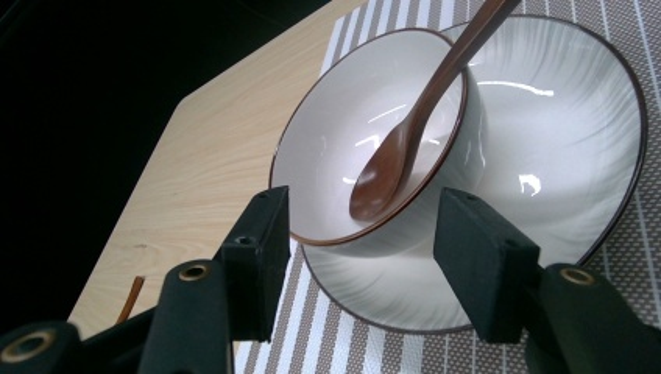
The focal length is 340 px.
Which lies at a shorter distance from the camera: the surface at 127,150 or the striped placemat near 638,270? I'd say the striped placemat near 638,270.
